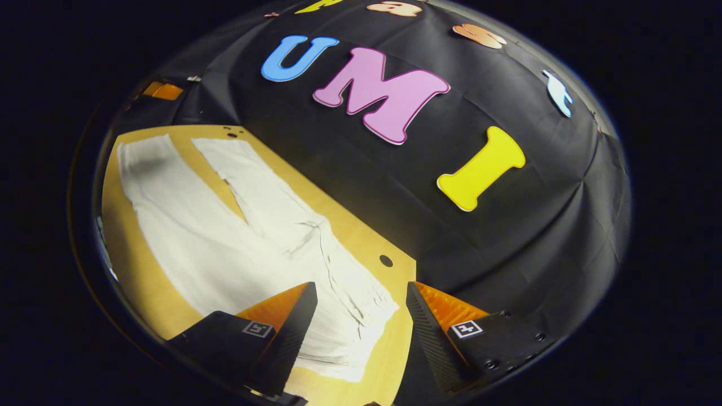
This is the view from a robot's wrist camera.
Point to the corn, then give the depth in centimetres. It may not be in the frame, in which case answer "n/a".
n/a
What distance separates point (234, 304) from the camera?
18.6 cm
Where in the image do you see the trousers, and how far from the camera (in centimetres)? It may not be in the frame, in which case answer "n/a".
(226, 242), 26.6 cm
